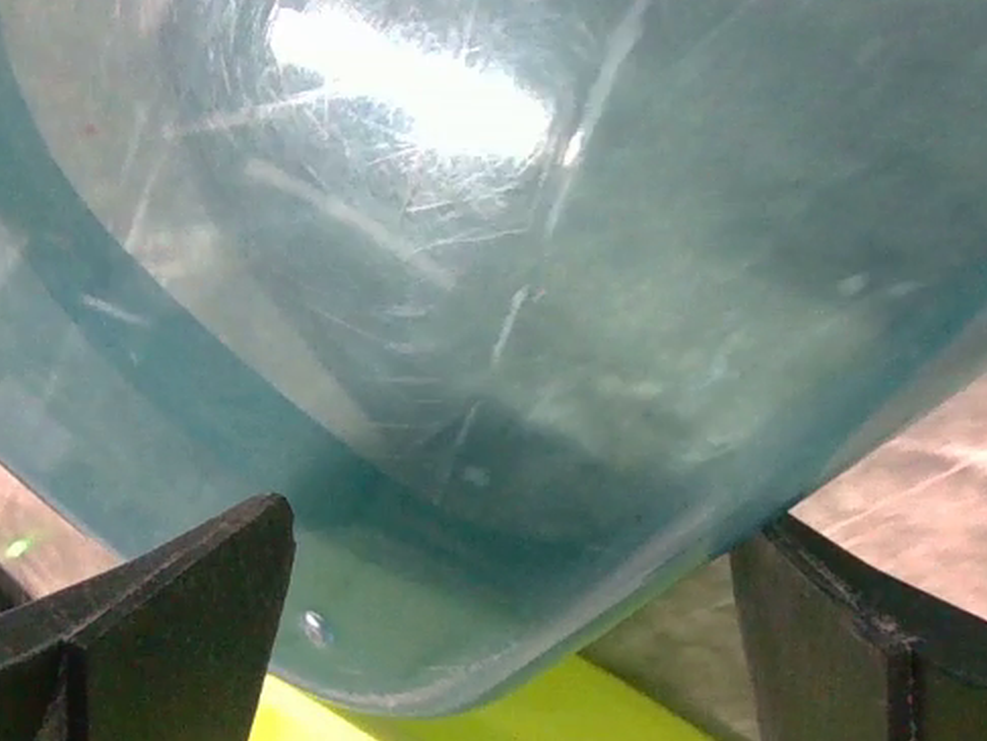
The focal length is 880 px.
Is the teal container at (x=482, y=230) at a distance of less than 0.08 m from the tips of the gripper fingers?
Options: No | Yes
No
